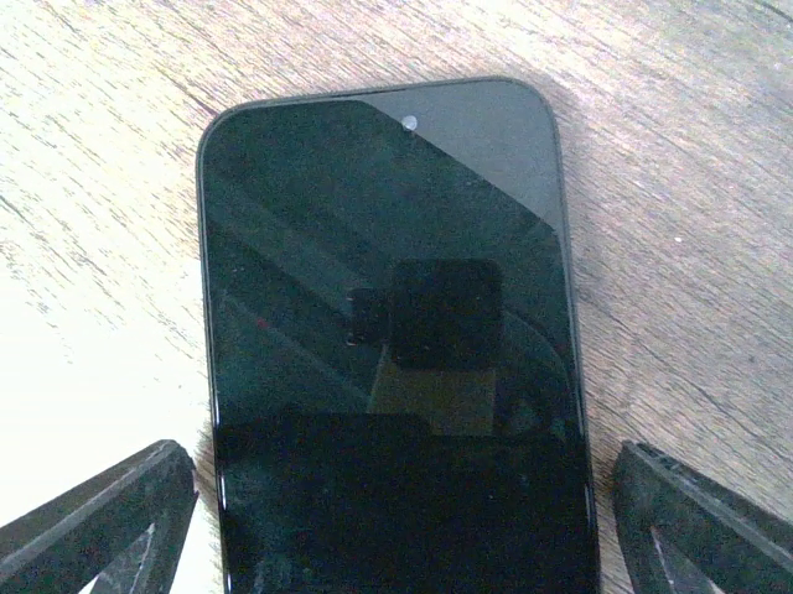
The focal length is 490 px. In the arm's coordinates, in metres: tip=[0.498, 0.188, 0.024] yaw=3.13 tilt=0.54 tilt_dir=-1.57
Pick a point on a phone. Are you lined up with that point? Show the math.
Phone: pixel (400, 420)
Going straight down, the gripper lands at: (402, 471)
Error right in the image: about 0.000 m
Error up in the image: about 0.010 m
Image right, in the arm's axes = (cos(yaw), sin(yaw)) = (cos(3.13), sin(3.13)) = (-1.000, 0.012)
Image up, in the arm's axes = (-sin(yaw), cos(yaw)) = (-0.012, -1.000)
Move = error right * image right + error up * image up = 0.000 * (-1.000, 0.012) + 0.010 * (-0.012, -1.000) = (0.000, -0.010) m
Goal = tip + move = (0.498, 0.188) + (0.000, -0.010) = (0.498, 0.178) m
Length of the move = sqrt(0.000^2 + (-0.010)^2) = 0.010 m
Lined up (within 0.02 m)? 0.010 < 0.02, so yes
